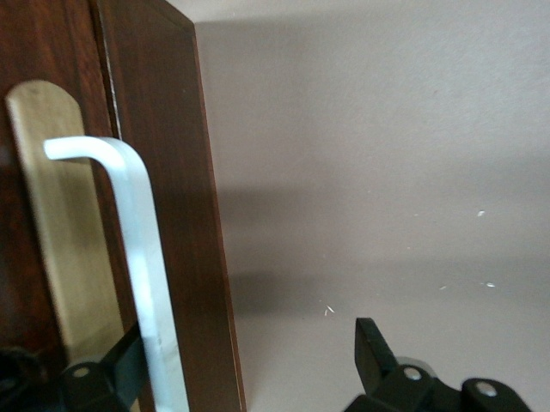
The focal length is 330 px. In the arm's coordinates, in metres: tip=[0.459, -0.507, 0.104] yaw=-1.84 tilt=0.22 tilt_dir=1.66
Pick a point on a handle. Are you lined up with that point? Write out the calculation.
Handle: at (123, 163)
Going straight down, the gripper lands at: (293, 262)
Offset right in the picture ≈ -0.033 m
Offset up in the picture ≈ 0.086 m
Picture right, in the arm's axes = (cos(yaw), sin(yaw)) = (cos(-1.84), sin(-1.84)) = (-0.266, -0.964)
Picture up, in the arm's axes = (-sin(yaw), cos(yaw)) = (0.964, -0.266)
Move = offset right × picture right + offset up × picture up = -0.033 × (-0.266, -0.964) + 0.086 × (0.964, -0.266) = (0.092, 0.009) m
New position = tip + move = (0.459, -0.507) + (0.092, 0.009) = (0.551, -0.498) m
Length of the move = √(0.092² + 0.009²) = 0.092 m
Lined up (within 0.02 m)? 0.092 ≥ 0.02, so no
